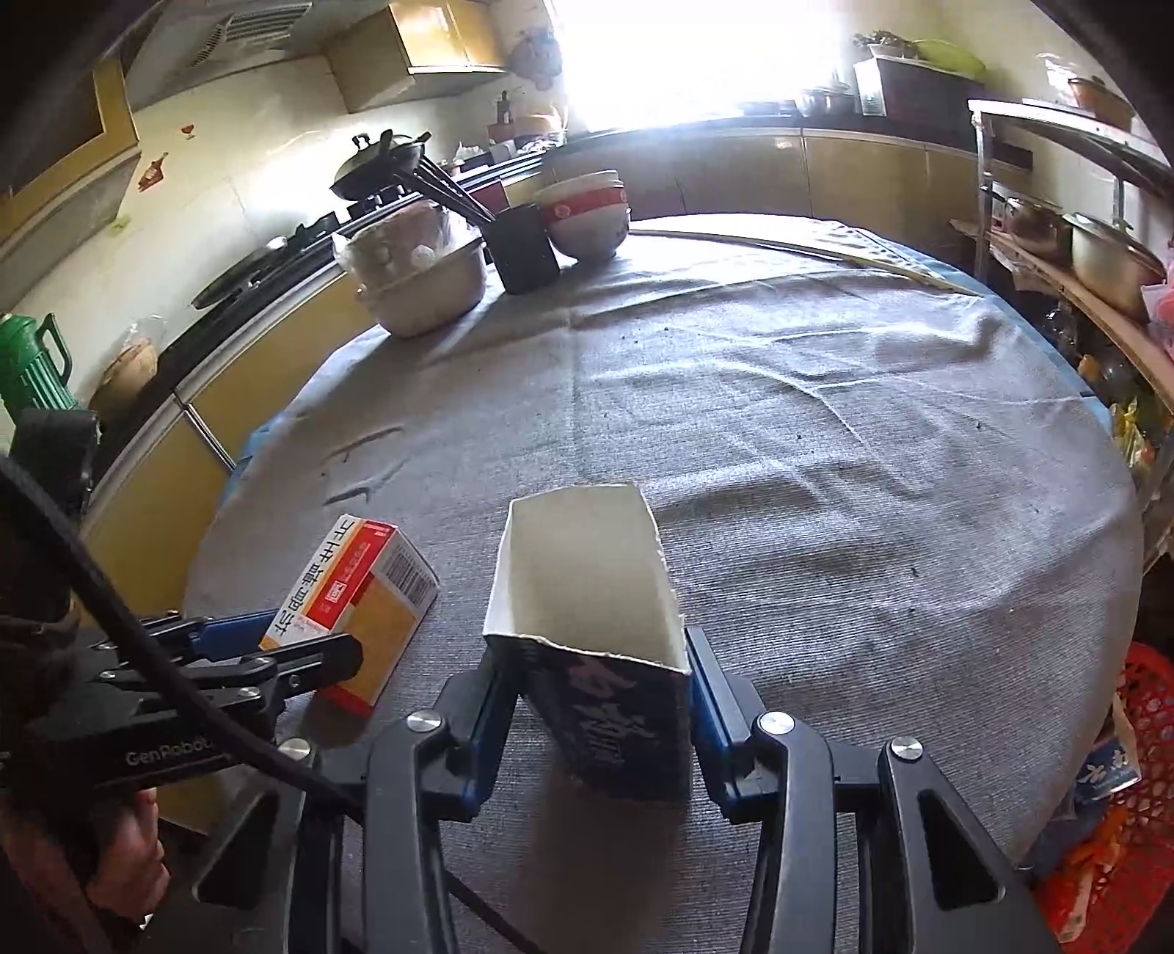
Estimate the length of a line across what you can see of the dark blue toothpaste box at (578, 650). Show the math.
Real size ≈ 3.3 cm
Edge pixels: (518, 660), (683, 634)
Apparent size = √((683 - 518)² + (660 - 634)²) = 167 px
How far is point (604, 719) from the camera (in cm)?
9.5
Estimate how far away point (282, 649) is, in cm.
13.1
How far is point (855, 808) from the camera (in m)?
0.062
